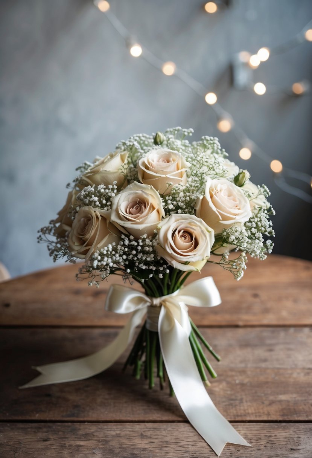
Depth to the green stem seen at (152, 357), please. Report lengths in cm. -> 64.3 cm
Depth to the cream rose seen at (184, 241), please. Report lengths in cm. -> 55.0 cm
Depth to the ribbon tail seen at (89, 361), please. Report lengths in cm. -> 67.1 cm
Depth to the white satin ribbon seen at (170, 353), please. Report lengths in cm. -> 62.0 cm
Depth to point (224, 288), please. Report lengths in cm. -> 83.1 cm
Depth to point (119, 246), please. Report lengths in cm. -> 56.3 cm
